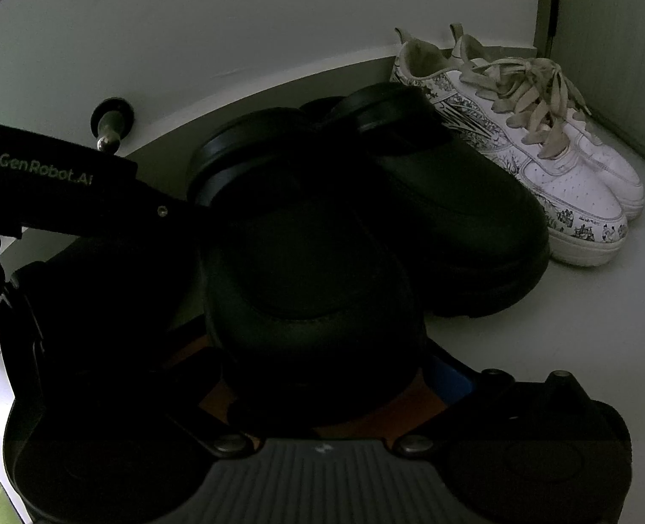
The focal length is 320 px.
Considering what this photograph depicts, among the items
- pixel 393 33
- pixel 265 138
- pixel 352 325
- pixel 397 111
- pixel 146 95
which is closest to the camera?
pixel 352 325

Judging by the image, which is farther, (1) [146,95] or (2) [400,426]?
(1) [146,95]

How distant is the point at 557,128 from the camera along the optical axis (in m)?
0.196

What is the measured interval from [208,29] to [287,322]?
271mm

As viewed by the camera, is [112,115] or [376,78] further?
[376,78]

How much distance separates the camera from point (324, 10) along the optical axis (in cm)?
24.7

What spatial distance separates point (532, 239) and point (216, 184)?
16.4 centimetres

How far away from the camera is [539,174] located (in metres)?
0.196

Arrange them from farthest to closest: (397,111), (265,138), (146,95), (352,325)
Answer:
(146,95) > (397,111) > (265,138) > (352,325)

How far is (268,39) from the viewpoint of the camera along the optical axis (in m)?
0.247

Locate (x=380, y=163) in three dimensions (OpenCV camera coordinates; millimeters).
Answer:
(33, -56, 172)

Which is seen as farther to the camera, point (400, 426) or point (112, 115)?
point (112, 115)

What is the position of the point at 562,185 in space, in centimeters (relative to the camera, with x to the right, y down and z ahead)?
(18.4, -6.2, 18.7)

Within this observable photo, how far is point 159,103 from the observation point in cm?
23.9

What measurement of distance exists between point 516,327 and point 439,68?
0.263 metres

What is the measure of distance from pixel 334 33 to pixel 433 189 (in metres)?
0.236

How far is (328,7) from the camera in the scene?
9.68 inches

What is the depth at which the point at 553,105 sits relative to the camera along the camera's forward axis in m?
0.206

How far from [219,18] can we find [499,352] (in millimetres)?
347

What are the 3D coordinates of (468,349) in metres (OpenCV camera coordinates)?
(0.090, 0.053, 0.175)

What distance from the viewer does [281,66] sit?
27.4 cm

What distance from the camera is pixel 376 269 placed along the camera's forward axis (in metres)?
0.121

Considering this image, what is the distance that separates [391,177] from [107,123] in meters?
0.236
